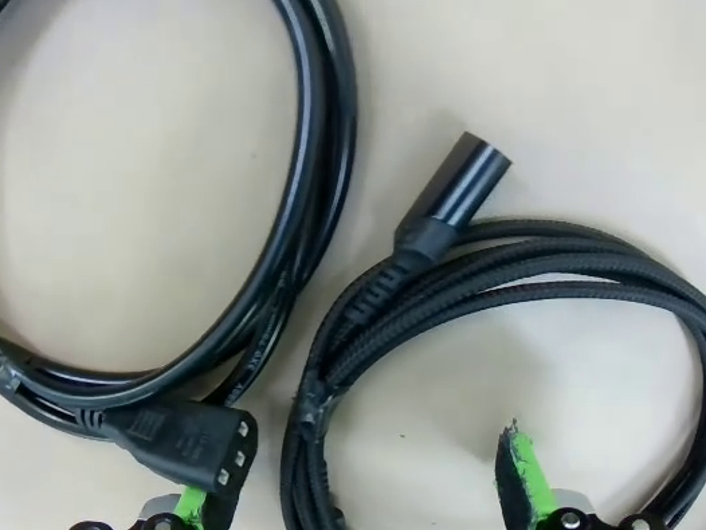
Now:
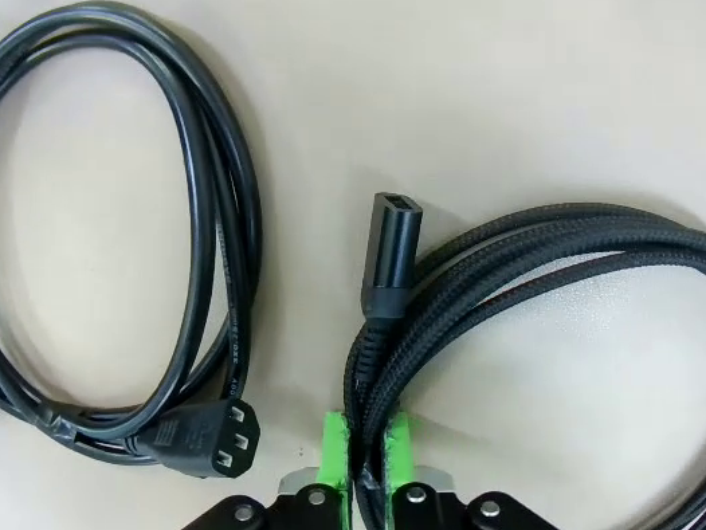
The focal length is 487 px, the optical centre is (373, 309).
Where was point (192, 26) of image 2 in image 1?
out of view
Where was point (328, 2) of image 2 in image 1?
out of view
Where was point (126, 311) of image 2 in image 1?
[115, 230]
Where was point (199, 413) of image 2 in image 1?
on the gripper
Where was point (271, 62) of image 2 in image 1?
out of view
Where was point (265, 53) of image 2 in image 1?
out of view
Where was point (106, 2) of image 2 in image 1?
out of view
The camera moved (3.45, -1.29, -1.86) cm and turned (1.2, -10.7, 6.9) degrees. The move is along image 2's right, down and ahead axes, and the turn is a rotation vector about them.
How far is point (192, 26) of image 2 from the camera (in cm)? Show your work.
In image 1: out of view, so can't triangulate
Depth: about 11.7 cm
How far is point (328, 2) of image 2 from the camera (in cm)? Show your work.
In image 1: out of view, so can't triangulate
Depth: about 11.3 cm
